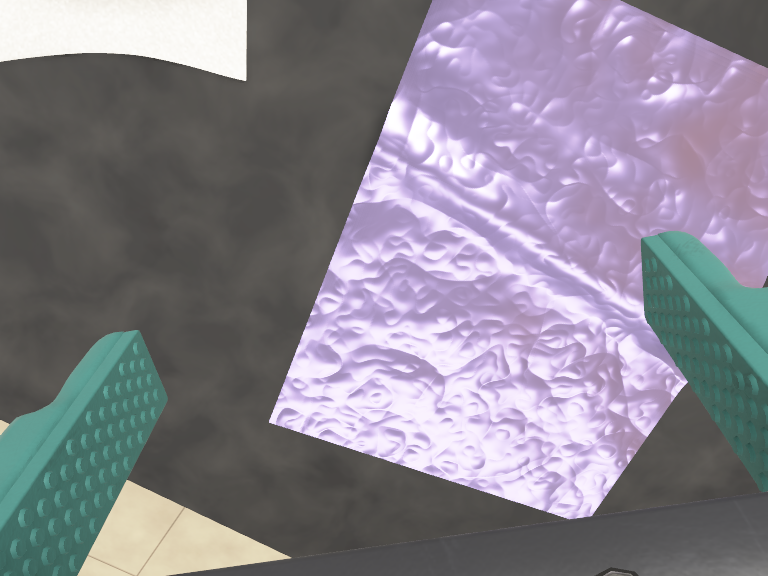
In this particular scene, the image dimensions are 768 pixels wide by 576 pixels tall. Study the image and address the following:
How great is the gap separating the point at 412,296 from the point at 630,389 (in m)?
0.157

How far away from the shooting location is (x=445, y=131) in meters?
0.368

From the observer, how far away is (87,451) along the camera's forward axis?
12.6 cm

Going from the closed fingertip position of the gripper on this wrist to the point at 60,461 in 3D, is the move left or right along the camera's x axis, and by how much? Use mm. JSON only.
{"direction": "left", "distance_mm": 57}

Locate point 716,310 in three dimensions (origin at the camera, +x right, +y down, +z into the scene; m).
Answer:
(0.055, 0.004, 0.112)

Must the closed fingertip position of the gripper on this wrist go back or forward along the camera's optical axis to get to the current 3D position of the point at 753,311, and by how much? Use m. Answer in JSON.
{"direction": "back", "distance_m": 0.045}

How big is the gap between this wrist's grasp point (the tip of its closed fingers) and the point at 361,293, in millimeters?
263

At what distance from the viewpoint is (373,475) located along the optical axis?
0.477 meters

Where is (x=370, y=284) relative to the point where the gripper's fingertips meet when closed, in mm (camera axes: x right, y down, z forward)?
(-9, -10, 259)

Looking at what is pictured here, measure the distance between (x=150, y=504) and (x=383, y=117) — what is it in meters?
1.317

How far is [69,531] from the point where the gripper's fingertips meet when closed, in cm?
7.4

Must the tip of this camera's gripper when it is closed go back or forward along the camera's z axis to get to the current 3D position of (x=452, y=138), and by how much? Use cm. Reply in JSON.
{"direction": "forward", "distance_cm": 21.7}

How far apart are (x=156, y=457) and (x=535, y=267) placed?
0.290 m

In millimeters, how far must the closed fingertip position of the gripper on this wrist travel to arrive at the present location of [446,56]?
239

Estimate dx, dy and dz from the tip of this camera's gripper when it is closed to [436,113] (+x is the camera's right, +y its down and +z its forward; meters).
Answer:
(0.027, -0.102, 0.213)

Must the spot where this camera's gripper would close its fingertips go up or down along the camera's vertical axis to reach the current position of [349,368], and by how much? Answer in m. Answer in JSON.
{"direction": "down", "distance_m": 0.044}

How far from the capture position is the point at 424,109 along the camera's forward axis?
36.4 centimetres

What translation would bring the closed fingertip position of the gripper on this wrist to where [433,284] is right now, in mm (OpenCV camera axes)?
(29, -10, 258)

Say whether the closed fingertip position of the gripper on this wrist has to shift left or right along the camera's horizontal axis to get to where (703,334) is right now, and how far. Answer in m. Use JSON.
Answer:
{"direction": "right", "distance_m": 0.052}

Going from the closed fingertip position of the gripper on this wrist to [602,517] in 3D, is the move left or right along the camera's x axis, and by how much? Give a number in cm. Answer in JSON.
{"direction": "right", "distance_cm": 1.9}
